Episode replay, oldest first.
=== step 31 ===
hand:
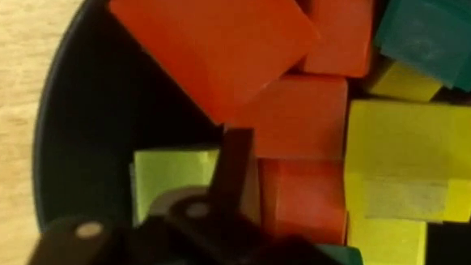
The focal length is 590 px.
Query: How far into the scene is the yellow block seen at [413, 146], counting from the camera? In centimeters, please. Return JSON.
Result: {"result_cm": 18.1}
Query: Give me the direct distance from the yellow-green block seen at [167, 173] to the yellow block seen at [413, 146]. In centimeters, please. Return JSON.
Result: {"result_cm": 7.9}
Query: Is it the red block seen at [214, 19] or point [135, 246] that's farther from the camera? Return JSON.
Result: {"result": "red block seen at [214, 19]"}
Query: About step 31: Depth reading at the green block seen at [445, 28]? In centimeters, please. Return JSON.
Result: {"result_cm": 17.2}
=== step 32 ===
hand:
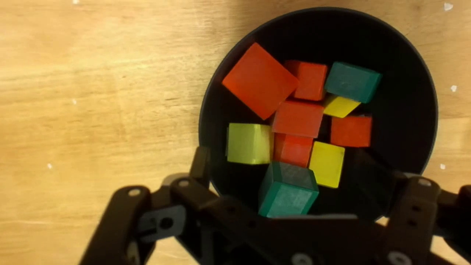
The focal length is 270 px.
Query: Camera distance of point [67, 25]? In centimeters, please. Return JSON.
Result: {"result_cm": 24.3}
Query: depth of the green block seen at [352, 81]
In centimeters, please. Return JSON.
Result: {"result_cm": 20.7}
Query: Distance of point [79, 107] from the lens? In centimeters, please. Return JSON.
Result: {"result_cm": 26.0}
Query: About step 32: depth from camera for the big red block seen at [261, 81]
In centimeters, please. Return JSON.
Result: {"result_cm": 20.6}
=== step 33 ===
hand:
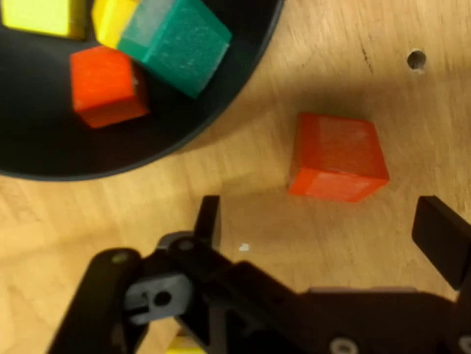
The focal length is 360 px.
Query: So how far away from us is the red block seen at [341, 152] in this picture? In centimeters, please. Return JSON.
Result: {"result_cm": 16.7}
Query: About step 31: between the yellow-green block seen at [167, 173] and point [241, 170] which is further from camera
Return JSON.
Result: {"result": "yellow-green block seen at [167, 173]"}
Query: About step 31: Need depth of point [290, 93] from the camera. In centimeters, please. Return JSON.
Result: {"result_cm": 18.2}
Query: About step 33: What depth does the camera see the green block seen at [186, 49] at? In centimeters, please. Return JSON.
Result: {"result_cm": 15.3}
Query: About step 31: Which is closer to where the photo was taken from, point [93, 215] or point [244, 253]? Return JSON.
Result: {"result": "point [244, 253]"}
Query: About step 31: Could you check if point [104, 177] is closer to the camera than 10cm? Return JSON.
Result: {"result": false}
